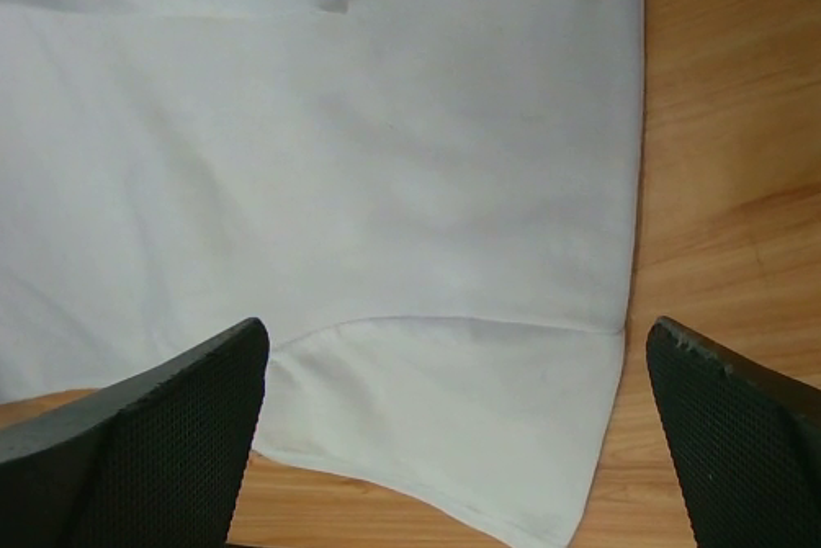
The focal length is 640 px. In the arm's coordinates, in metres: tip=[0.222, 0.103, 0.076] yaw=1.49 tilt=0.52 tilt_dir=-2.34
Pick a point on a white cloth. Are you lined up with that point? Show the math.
White cloth: at (396, 177)
Where the gripper would land: (540, 219)
Gap right in the image: about -0.051 m
Gap up in the image: about 0.005 m
Image right, in the arm's axes = (cos(yaw), sin(yaw)) = (cos(1.49), sin(1.49)) = (0.081, 0.997)
Image up, in the arm's axes = (-sin(yaw), cos(yaw)) = (-0.997, 0.081)
Move = gap right * image right + gap up * image up = -0.051 * (0.081, 0.997) + 0.005 * (-0.997, 0.081) = (-0.009, -0.050) m
Target = tip + move = (0.222, 0.103) + (-0.009, -0.050) = (0.213, 0.053) m
Distance to move = sqrt((-0.009)^2 + (-0.050)^2) = 0.051 m
Lined up (within 0.02 m)? 0.051 >= 0.02, so no
